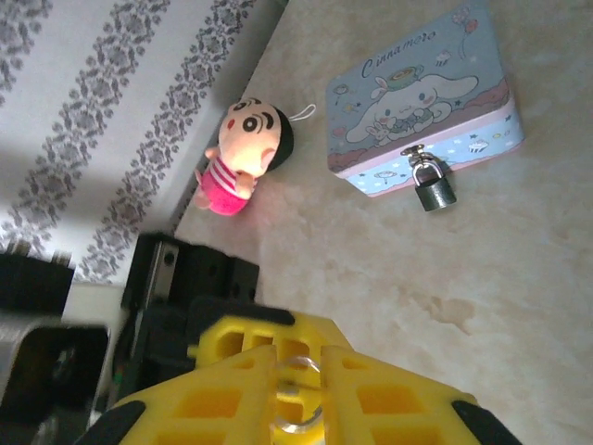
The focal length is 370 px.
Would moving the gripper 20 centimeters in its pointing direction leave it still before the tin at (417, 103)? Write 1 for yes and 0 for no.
1
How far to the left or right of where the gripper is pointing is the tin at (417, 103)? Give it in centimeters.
Right 11.2 centimeters
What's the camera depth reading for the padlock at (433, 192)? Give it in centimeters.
35.3 centimeters
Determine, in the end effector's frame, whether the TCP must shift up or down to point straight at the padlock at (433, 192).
Down
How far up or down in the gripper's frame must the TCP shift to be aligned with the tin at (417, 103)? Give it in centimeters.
Up 2.9 centimeters
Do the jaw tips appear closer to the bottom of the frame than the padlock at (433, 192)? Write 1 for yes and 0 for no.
1
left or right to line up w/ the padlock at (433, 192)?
Right
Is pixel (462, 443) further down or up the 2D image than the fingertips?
Down
